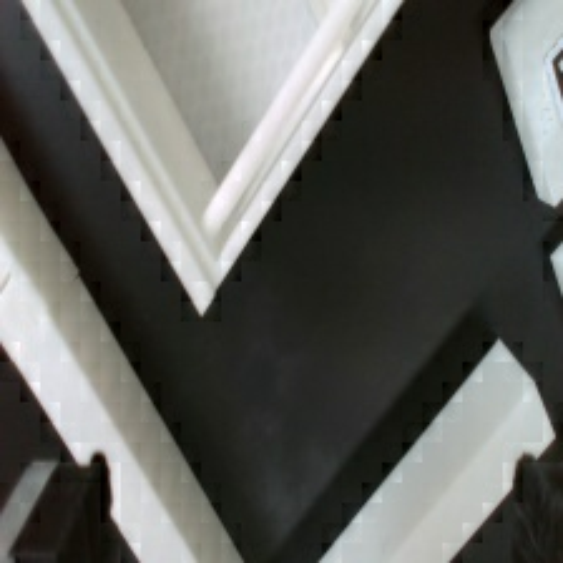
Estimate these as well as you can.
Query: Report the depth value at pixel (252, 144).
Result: 136 mm
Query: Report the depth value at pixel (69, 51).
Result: 121 mm
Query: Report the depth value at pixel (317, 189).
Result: 191 mm
